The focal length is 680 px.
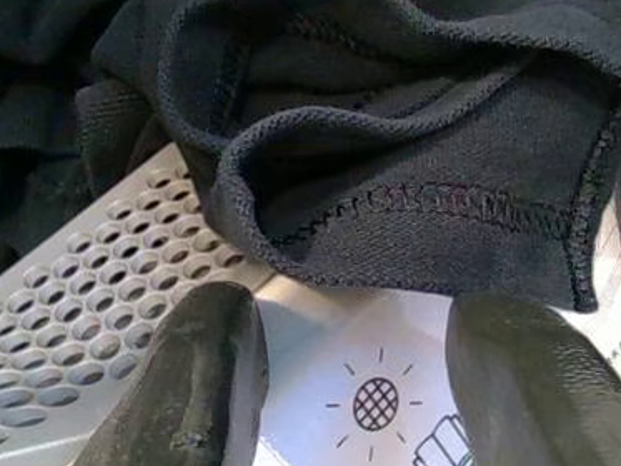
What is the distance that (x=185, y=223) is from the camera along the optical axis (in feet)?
0.51

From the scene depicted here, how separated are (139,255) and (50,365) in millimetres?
33

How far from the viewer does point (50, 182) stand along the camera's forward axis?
0.763 feet

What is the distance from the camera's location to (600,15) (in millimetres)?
123

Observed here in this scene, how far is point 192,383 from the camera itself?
68 millimetres

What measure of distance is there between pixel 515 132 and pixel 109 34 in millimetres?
101

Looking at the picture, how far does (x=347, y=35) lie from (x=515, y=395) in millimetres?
78

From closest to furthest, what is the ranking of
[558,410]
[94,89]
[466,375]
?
[558,410] < [466,375] < [94,89]

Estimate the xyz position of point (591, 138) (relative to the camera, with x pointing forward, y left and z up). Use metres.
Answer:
(0.125, -0.052, 0.017)

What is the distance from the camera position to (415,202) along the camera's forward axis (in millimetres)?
110

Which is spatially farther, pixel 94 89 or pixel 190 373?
pixel 94 89

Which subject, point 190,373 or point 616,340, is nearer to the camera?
point 190,373

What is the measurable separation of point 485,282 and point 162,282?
7.2cm

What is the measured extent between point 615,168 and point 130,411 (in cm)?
10.1

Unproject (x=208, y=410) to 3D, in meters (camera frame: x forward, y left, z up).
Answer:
(0.065, 0.010, -0.017)

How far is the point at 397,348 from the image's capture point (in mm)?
127

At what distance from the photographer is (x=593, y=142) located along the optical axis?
12.6 cm

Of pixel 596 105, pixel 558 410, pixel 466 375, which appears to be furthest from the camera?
pixel 596 105

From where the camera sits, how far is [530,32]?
112mm

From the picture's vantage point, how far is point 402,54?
0.12 meters

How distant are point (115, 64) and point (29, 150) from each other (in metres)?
0.08

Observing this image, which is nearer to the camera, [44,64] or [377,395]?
[377,395]

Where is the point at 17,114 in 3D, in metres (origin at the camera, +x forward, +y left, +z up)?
(0.224, 0.096, 0.039)
